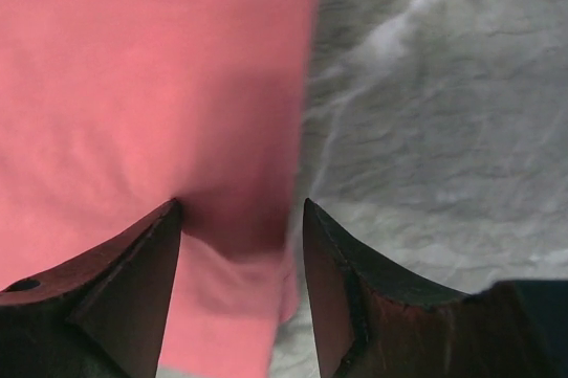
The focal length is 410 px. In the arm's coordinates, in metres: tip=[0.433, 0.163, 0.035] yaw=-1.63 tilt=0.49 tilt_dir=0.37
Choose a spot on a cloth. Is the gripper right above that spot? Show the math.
Cloth: pixel (110, 61)
Where the gripper would land: (242, 208)
Error right in the picture ≈ -0.047 m
Error up in the picture ≈ 0.051 m
Picture right, in the arm's axes = (cos(yaw), sin(yaw)) = (cos(-1.63), sin(-1.63)) = (-0.059, -0.998)
Picture up, in the arm's axes = (-sin(yaw), cos(yaw)) = (0.998, -0.059)
Move = error right × picture right + error up × picture up = -0.047 × (-0.059, -0.998) + 0.051 × (0.998, -0.059) = (0.054, 0.044) m
New position = tip + move = (0.433, 0.163) + (0.054, 0.044) = (0.487, 0.207) m
Distance to move = √(0.054² + 0.044²) = 0.070 m
Lined up (within 0.02 m)? 0.070 ≥ 0.02, so no
